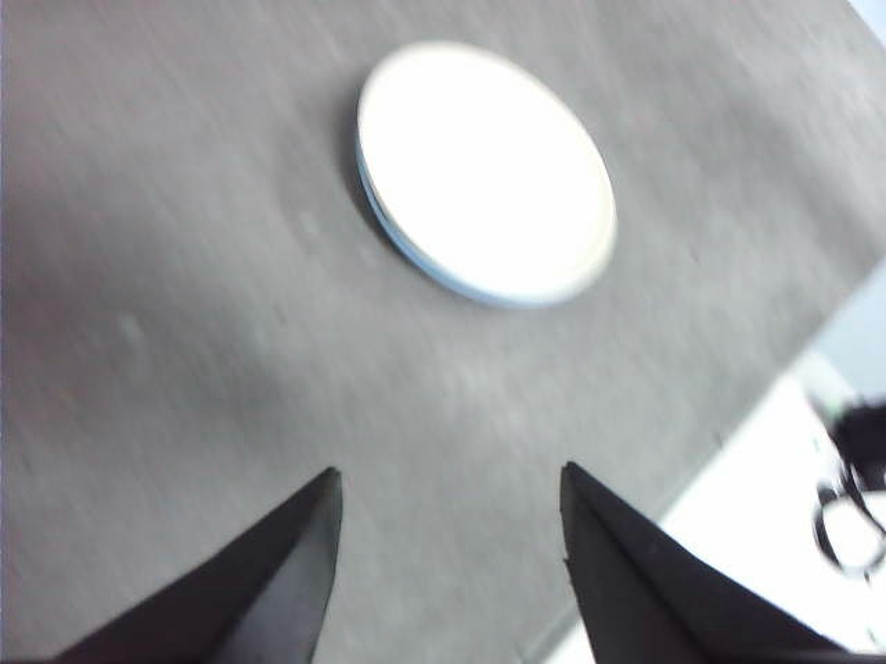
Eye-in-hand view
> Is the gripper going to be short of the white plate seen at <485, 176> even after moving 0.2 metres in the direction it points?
Yes
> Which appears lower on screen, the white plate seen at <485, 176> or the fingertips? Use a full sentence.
The fingertips are lower in the image.
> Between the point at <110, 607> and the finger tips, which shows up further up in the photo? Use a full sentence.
In the photo, the finger tips appear further up.
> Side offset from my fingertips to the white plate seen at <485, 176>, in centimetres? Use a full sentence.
Laterally, the white plate seen at <485, 176> lies away from the gripper tips by 2.3 centimetres to the right.
